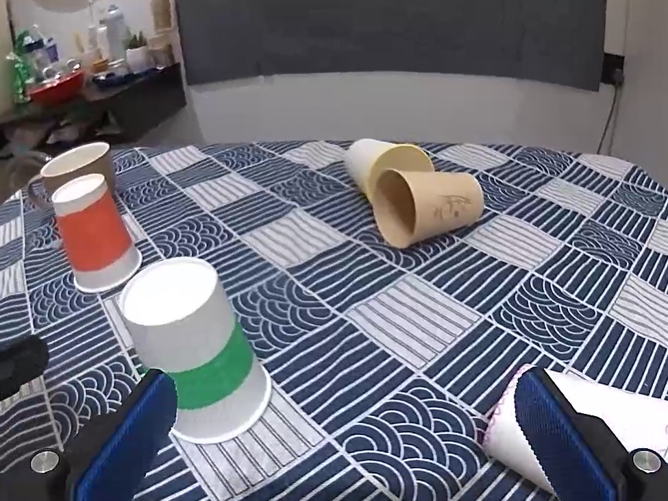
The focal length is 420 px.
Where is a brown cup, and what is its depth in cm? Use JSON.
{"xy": [442, 199], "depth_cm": 35.2}
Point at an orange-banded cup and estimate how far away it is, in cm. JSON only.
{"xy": [99, 248], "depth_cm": 32.8}
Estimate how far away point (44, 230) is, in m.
0.43
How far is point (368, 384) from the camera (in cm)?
25.9
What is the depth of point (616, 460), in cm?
6.5
